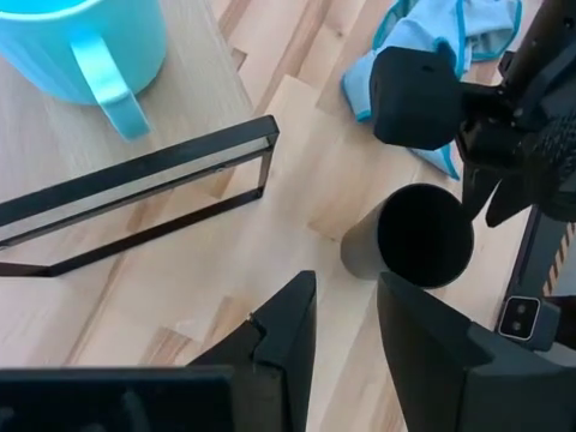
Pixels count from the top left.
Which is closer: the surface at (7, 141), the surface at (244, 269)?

The surface at (7, 141)

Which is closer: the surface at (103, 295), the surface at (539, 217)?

The surface at (103, 295)

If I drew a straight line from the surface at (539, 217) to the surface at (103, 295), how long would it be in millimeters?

Around 470 mm

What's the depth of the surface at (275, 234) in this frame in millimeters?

Around 390 mm

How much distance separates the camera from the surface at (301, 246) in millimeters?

Around 392 mm

